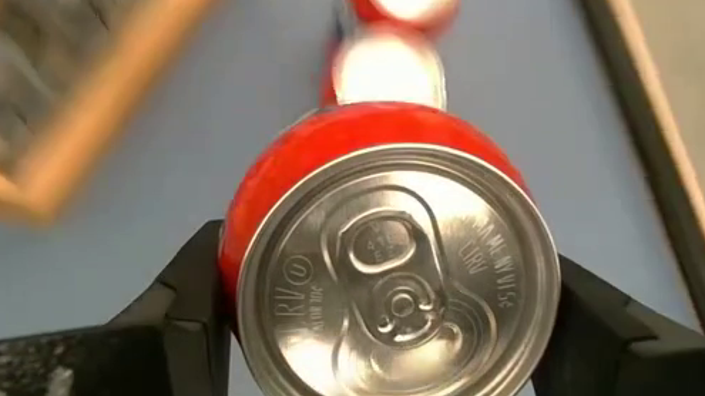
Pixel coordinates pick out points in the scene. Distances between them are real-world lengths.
measured distance the spot at (319, 24) to the spot at (690, 232):
335 mm
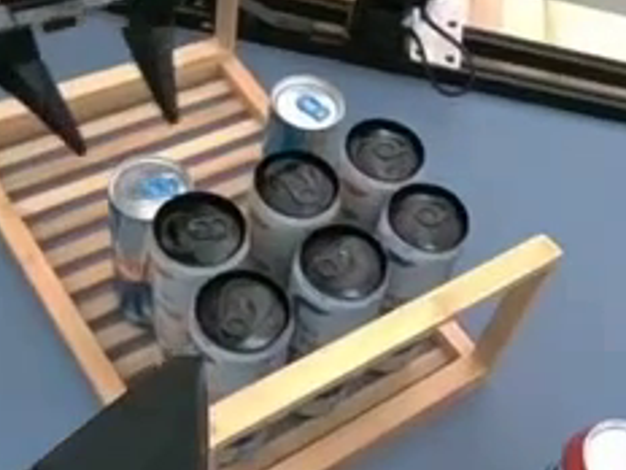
measured distance the spot at (287, 260) to the spot at (619, 139):
471 mm
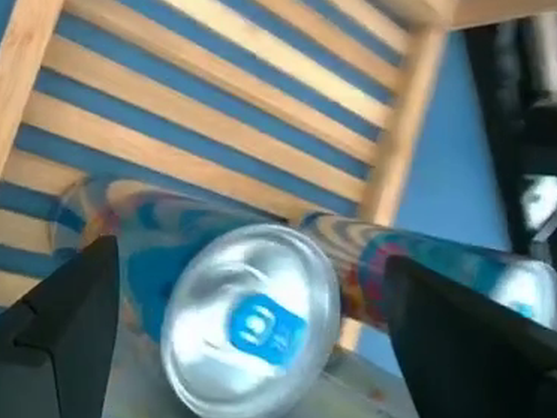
measured distance the spot at (482, 396) to the spot at (431, 216):
320 mm
